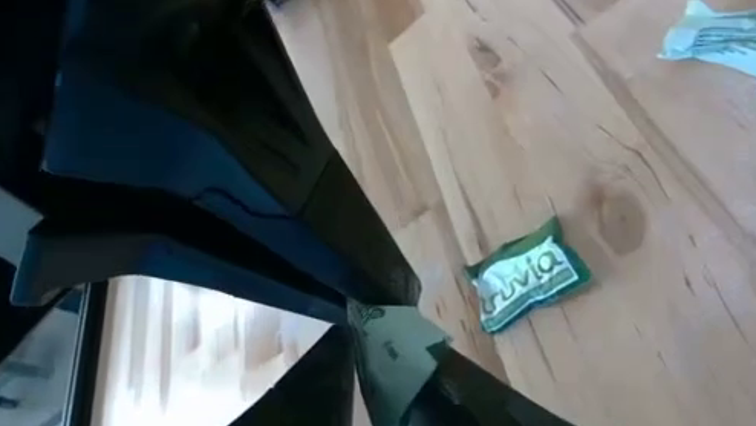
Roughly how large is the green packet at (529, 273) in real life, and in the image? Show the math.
True span ≈ 4.3 cm
Opposite edges: (480, 300), (571, 250)
Span in the image = √((571 − 480)² + (300 − 250)²) = 104 px
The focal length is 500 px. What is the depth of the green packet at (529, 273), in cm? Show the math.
Distance from the camera = focal length × true span / span in the image = 500 × 4.3 / 104 = 20.7 cm
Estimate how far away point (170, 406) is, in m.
0.380
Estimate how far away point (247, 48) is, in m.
0.098
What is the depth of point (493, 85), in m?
0.263
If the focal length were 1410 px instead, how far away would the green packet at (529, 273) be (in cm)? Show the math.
Distance from the camera = focal length × true span / span in the image = 1410 × 4.3 / 104 = 58.3 cm
